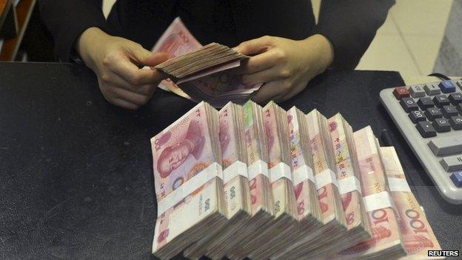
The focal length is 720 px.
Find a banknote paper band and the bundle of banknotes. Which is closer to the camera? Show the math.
Banknote paper band: pixel (189, 187), depth ≈ 76.3 cm
Bundle of banknotes: pixel (200, 69), depth ≈ 84.7 cm
Depths: 76.3 < 84.7
Closer: banknote paper band
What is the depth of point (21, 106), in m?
0.917
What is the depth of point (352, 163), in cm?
79.3
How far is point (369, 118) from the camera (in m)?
0.952
